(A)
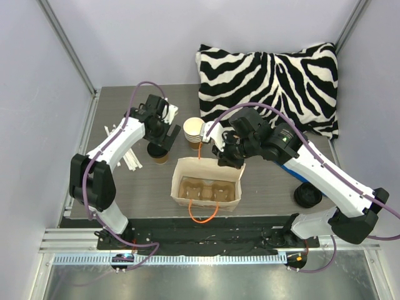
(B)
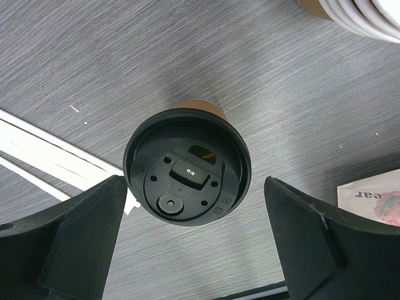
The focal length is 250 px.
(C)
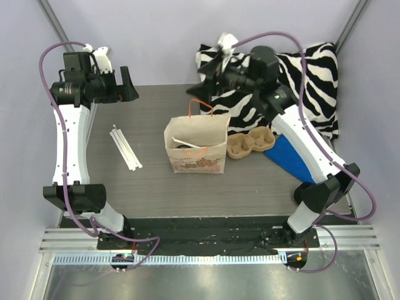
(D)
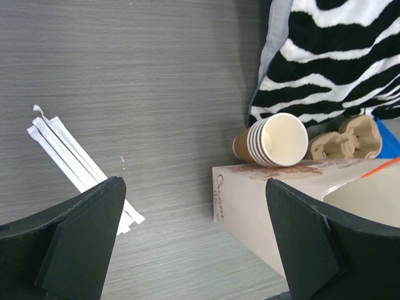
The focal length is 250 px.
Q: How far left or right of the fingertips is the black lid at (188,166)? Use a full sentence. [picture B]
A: To line the gripper up with the black lid at (188,166), it needs to move 0.5cm left.
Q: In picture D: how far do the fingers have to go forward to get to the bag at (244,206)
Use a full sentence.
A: The along-axis distance from the fingertips to the bag at (244,206) works out to 9.0cm.
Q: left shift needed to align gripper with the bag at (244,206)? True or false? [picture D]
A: false
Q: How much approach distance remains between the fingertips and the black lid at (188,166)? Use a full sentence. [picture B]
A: Along the tool axis, the black lid at (188,166) sits beyond the tool tip by 1.0cm.
